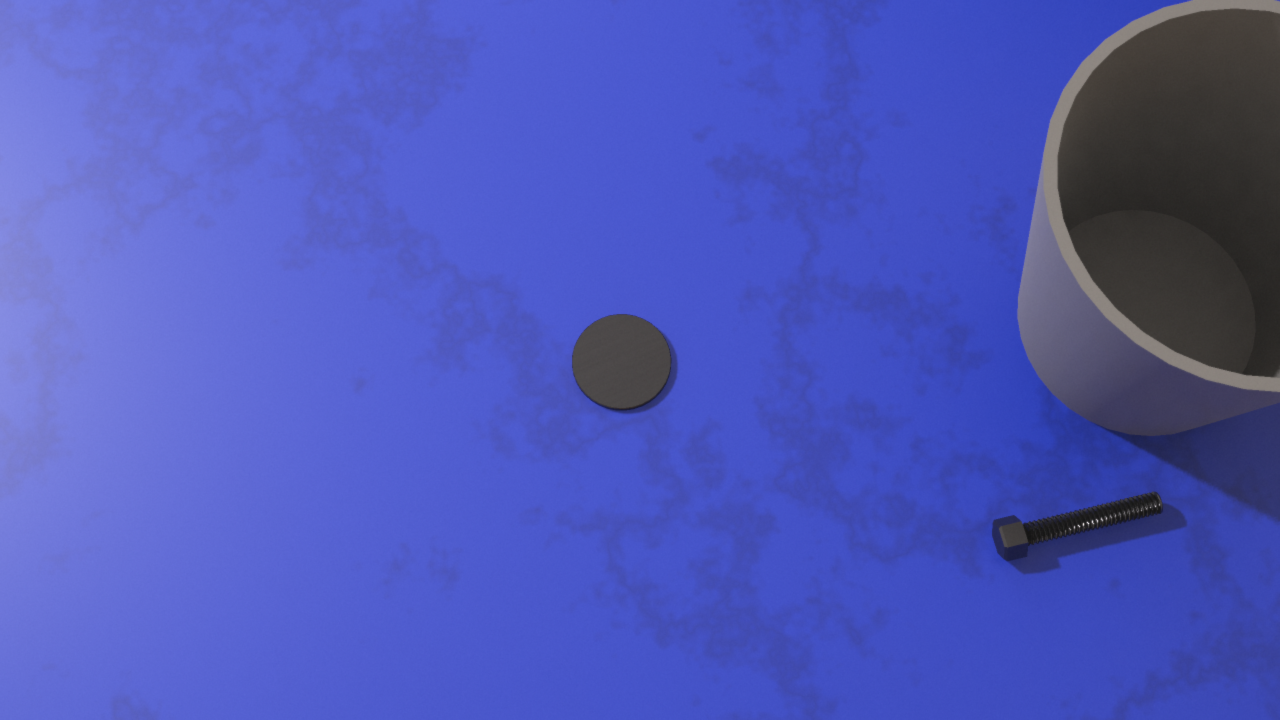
Operator: How long would a straight line from the point at [1268, 9] to the bolt seen at [1079, 521] be in centimeters?
Robot: 12.9
Operator: Say the depth of the bolt seen at [1079, 521]. (Unit: centimeters)
Robot: 41.1
Operator: How far away from the viewer does the coin seen at [621, 362] sit in centimeters?
Robot: 42.8
Operator: How far back from the lens is the point at [1184, 431] in centimeters?
Robot: 42.5
Operator: What's the camera depth reading for the cup seen at [1162, 224] in centimeters?
Robot: 43.8
Operator: I need to know which of the point at [657, 371] and the point at [1268, 9] is farther from the camera.
Robot: point at [657, 371]
Operator: Measure how far the cup seen at [1162, 224] and the point at [899, 383] are from each other. (Unit: centimeters)
Robot: 8.3
Operator: depth of the point at [494, 652]
(Unit: centimeters)
Robot: 40.7
